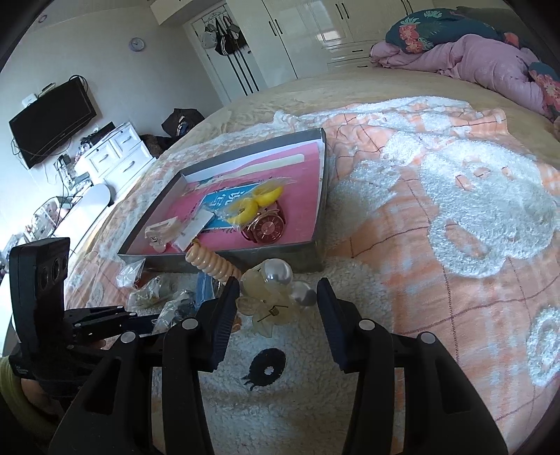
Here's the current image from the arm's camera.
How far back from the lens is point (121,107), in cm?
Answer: 143.8
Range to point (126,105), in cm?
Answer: 148.7
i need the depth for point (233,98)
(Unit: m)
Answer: 3.001
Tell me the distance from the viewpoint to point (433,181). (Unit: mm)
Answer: 192
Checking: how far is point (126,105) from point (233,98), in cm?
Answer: 193.6
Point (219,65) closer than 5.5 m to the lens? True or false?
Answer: true
